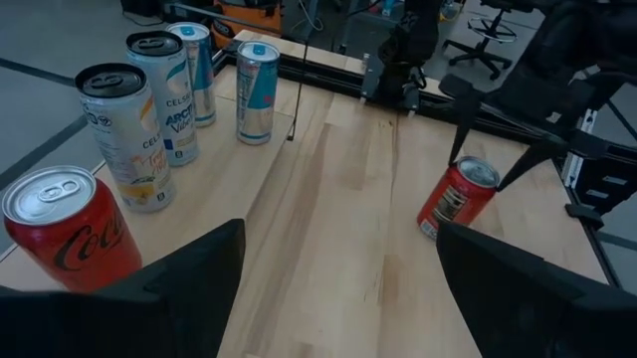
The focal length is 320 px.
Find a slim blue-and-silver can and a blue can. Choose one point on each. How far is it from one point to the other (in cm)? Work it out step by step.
Slim blue-and-silver can: pixel (193, 33), depth ≈ 39.7 cm
Blue can: pixel (257, 54), depth ≈ 39.1 cm
Difference across the image ≈ 8.6 cm
Depth difference = 39.7 - 39.1 = 0.6 cm
Straight-line distance = sqrt(difference across the image^2 + depth difference^2) = sqrt(8.6^2 + 0.6^2) = 8.6 cm
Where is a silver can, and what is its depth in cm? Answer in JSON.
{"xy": [111, 84], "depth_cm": 26.9}
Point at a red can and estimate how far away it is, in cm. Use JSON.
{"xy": [65, 224], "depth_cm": 21.5}
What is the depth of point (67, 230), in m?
0.218
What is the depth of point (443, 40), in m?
3.253
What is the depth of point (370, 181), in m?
0.533
